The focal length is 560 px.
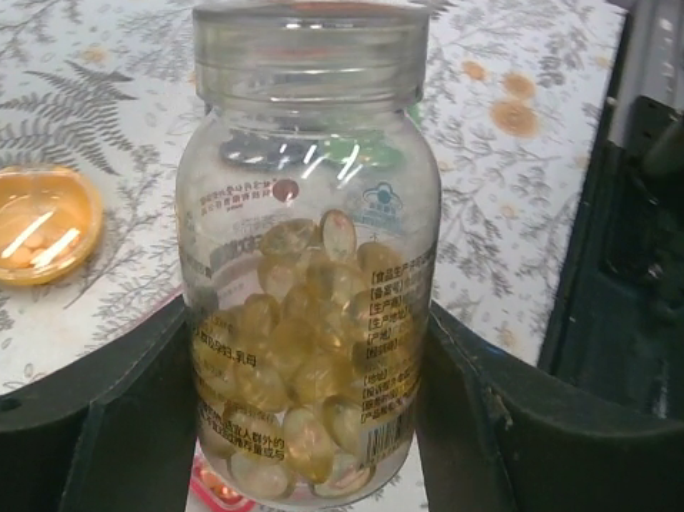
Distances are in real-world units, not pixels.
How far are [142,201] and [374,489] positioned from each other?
0.262 meters

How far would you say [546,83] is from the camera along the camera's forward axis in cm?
47.5

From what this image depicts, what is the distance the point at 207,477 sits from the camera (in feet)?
0.853

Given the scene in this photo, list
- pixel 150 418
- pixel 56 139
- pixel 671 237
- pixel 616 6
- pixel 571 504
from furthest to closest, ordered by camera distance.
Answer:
pixel 616 6 → pixel 671 237 → pixel 56 139 → pixel 150 418 → pixel 571 504

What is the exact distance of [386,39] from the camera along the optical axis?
8.3 centimetres

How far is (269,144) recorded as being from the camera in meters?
0.089

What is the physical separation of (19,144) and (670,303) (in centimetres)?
43.0

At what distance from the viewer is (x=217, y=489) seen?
256 mm

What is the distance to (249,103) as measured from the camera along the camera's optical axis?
8.5 cm

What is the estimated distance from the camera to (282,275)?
0.094 metres

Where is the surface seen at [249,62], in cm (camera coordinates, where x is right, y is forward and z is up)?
(-1.4, 8.2, 2.9)

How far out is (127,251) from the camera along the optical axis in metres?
0.313

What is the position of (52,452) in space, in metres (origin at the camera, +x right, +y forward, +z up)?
(-0.031, 0.059, -0.021)

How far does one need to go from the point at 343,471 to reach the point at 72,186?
0.263m

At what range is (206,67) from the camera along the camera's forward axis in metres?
0.087

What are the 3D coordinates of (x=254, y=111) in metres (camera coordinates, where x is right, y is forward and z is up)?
(-0.014, 0.086, 0.022)

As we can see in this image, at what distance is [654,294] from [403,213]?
0.347 meters

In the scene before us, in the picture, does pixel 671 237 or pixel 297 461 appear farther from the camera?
pixel 671 237

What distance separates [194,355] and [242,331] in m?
0.020

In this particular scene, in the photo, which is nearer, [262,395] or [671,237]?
[262,395]

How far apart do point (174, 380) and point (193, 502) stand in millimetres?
175

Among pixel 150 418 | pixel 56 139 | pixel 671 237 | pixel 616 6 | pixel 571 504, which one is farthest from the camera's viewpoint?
pixel 616 6

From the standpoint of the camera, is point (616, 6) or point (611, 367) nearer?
point (611, 367)
